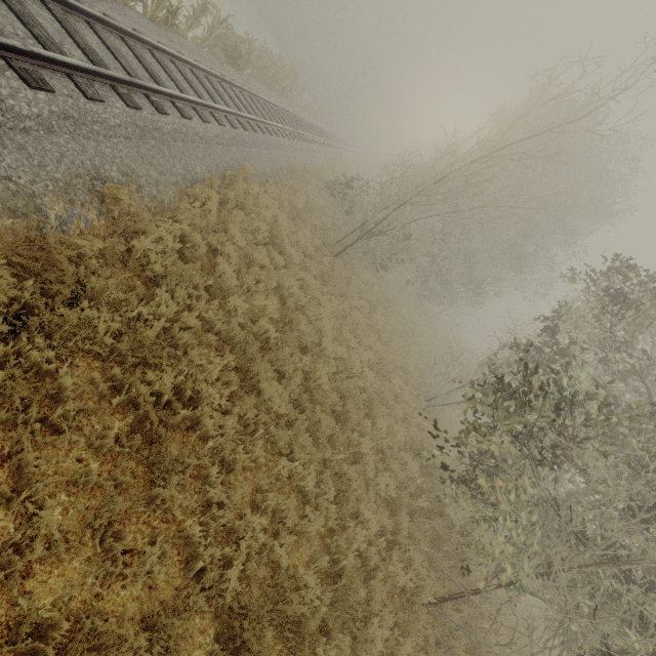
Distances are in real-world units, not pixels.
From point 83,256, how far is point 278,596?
210 inches

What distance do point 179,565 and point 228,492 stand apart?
98cm

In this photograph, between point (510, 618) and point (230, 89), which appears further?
point (230, 89)

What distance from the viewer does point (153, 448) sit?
153 inches

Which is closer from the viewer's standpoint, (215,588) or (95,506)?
(95,506)

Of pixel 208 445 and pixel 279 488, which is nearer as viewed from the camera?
pixel 208 445

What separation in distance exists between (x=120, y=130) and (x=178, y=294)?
3.26 metres

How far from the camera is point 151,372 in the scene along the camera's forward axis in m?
4.34

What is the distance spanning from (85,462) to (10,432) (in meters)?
0.73

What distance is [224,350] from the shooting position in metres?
5.83

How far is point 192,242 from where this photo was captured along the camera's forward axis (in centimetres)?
648

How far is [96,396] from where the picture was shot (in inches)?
156

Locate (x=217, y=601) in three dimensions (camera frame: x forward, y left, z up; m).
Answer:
(3.87, 1.30, -3.23)

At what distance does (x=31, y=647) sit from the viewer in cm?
247

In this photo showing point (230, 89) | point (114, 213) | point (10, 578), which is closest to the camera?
point (10, 578)

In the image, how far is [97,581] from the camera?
118 inches

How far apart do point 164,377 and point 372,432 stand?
19.4 feet

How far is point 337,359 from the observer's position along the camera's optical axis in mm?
9289

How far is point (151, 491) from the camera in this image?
3682mm

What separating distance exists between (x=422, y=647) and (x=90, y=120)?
11174mm

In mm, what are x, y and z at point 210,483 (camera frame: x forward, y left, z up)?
(4406, 1577, -2086)

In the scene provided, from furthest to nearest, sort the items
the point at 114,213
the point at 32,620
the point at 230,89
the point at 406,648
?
the point at 230,89, the point at 406,648, the point at 114,213, the point at 32,620

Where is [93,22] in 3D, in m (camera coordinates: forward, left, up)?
(6.70, 4.79, 6.25)
